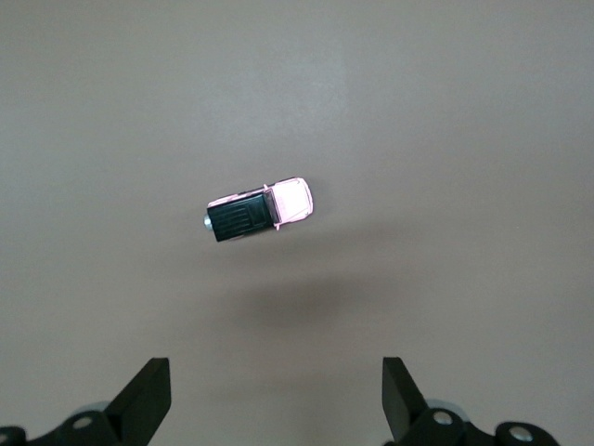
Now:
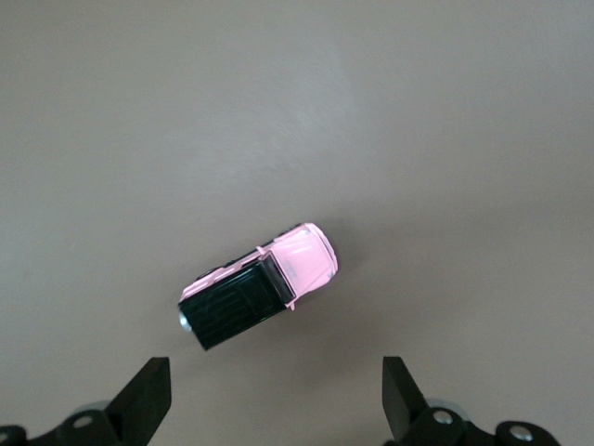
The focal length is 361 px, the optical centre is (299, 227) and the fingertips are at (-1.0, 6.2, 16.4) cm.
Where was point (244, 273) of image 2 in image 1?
[252, 198]
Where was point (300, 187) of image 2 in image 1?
[299, 152]
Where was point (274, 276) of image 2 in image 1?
[270, 205]
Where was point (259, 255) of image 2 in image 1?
[264, 190]
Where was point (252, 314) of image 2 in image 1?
[252, 225]
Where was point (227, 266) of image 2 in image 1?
[241, 194]
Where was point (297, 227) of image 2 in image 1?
[292, 178]
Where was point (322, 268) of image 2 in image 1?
[302, 208]
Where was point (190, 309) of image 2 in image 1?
[214, 213]
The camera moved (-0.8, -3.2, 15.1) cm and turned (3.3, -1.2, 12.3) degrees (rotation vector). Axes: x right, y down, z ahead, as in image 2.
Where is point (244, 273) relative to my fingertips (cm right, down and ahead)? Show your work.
Same point in image 1: (252, 198)
Lens distortion: small
Corrected for the turn = (252, 198) rotated by (-3.3, 1.2, -12.3) degrees = (257, 229)
Shift in y = 229 - 273 = -44 px
Pixels from centre = 229 - 227 = 2 px
Depth = (focal length * move down - pixels from centre * move ahead) / shift = (361 * (-3.2) - 2 * 15.1) / (-44) = (-1155.2 - 30.2) / (-44) = -1185.4 / (-44) = 26.9 cm
Right of the camera = (x - centre x) * depth / focal length = (244 - 299) * 26.9 / 361 = -4.1 cm
Down from the camera = (y - centre y) * depth / focal length = (273 - 227) * 26.9 / 361 = 3.4 cm
From the fingertips = (right, down, depth) - fingertips = (-4.1, 3.4, 26.9) - (-1.0, 6.2, 16.4) = (-3.1, -2.8, 10.5) cm
Between the fingers? no
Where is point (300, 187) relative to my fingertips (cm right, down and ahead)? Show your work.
Same point in image 1: (299, 152)
Lens distortion: small, but there's too little parallax to triangulate reliably
Depth: about 30.6 cm
Right of the camera = (x - centre x) * depth / focal length = (300 - 299) * 30.6 / 361 = 0.1 cm
Down from the camera = (y - centre y) * depth / focal length = (187 - 227) * 30.6 / 361 = -3.4 cm
From the fingertips = (right, down, depth) - fingertips = (0.1, -3.4, 30.6) - (-1.0, 6.2, 16.4) = (1.1, -9.6, 14.2) cm
Between the fingers? no
